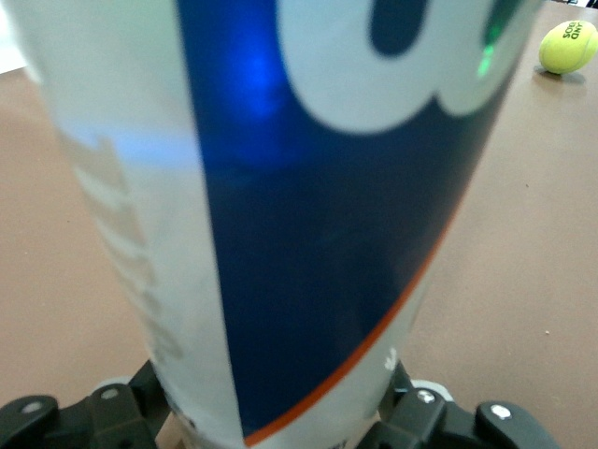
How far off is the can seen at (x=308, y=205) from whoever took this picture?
~8.3 cm.
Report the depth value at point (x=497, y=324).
~21.4 cm.
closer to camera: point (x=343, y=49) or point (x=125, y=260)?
Point (x=343, y=49).
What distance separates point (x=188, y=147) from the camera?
~7.7 cm.
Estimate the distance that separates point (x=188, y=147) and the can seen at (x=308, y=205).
~2.9 cm.
